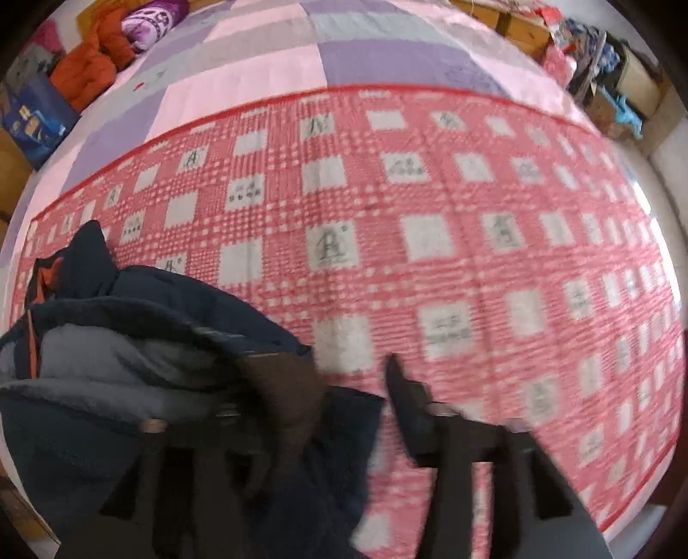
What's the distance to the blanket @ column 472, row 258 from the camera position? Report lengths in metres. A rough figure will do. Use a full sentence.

The scene depth at the blanket @ column 472, row 258 is 0.21 metres.

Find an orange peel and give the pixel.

I don't see an orange peel.

